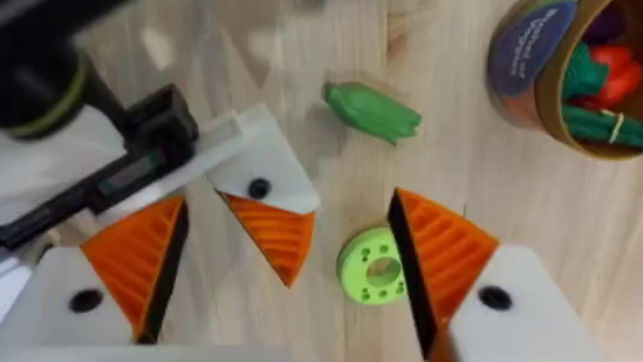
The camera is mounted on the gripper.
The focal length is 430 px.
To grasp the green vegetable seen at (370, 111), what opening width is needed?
3.6 cm
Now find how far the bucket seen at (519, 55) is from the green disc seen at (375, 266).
24.3 cm
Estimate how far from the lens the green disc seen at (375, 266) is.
46.3 cm
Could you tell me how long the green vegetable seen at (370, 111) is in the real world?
9.0 cm
